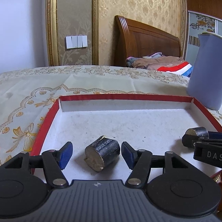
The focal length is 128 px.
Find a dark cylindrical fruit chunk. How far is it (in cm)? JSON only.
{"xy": [102, 157], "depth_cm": 13.5}
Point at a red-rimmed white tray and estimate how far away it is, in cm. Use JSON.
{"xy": [91, 97], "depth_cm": 24.4}
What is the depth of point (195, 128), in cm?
16.0
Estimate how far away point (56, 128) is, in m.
0.211
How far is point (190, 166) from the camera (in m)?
0.063
